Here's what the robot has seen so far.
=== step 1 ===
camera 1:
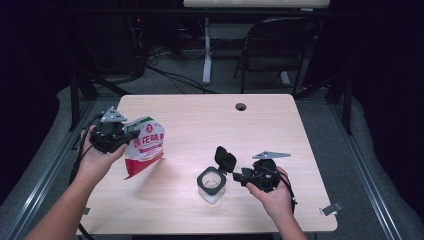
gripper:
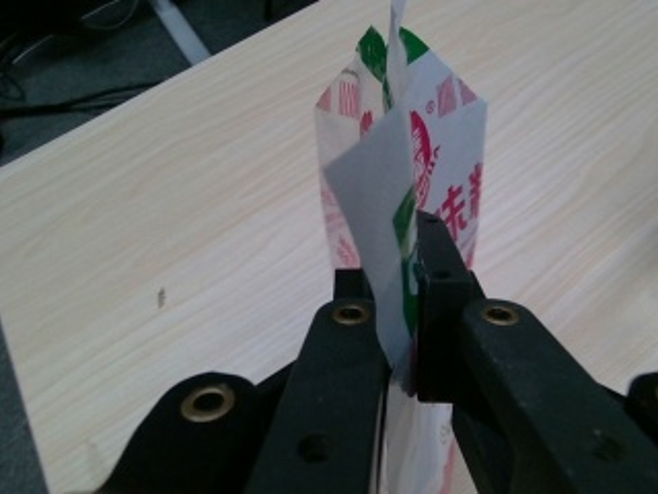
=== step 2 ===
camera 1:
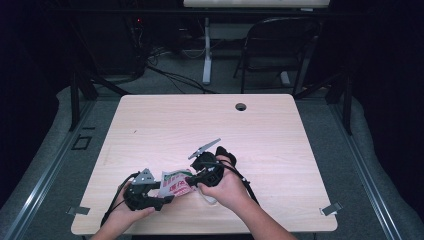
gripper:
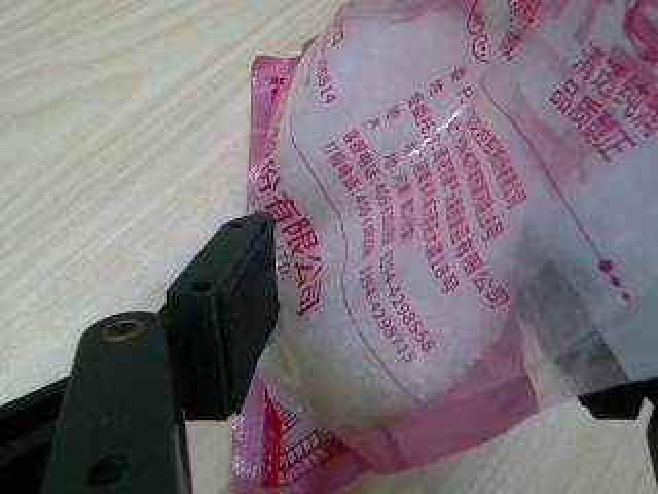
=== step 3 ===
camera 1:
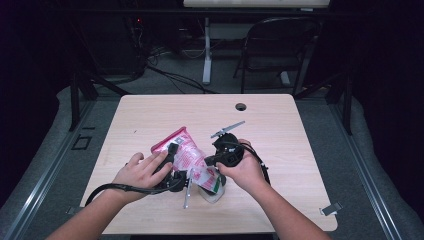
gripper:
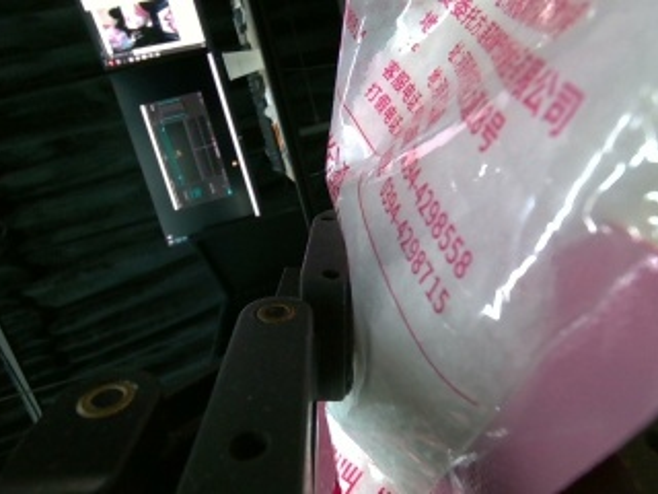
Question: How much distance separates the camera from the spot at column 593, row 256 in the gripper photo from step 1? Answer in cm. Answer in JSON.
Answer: {"value_cm": 30.1}

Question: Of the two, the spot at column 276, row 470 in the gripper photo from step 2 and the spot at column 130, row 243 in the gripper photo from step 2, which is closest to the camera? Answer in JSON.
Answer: {"value": "spot at column 276, row 470 in the gripper photo from step 2"}

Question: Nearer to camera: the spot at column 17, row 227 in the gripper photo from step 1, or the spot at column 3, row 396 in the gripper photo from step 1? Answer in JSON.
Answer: {"value": "spot at column 17, row 227 in the gripper photo from step 1"}

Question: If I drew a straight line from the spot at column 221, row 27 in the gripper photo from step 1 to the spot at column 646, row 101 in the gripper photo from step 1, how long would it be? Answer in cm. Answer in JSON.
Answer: {"value_cm": 138.7}

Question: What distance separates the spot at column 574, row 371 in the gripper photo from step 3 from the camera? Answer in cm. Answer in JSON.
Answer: {"value_cm": 5.4}

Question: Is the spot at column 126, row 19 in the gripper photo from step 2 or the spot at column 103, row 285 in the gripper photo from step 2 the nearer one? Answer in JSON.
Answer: {"value": "spot at column 103, row 285 in the gripper photo from step 2"}

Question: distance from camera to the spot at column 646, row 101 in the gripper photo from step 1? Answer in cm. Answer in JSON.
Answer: {"value_cm": 35.5}

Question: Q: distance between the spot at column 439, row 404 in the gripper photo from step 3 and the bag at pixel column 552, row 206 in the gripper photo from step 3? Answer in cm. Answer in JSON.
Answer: {"value_cm": 3.8}

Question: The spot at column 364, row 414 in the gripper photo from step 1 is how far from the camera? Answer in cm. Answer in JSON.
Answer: {"value_cm": 5.4}

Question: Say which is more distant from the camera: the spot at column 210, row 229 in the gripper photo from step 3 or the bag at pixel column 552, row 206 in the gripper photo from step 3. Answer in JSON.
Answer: {"value": "spot at column 210, row 229 in the gripper photo from step 3"}

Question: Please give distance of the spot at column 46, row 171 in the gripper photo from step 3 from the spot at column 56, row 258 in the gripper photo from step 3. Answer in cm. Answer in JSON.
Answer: {"value_cm": 42.5}

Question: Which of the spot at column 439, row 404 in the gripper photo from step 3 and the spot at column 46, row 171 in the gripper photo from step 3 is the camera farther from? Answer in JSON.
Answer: {"value": "spot at column 46, row 171 in the gripper photo from step 3"}

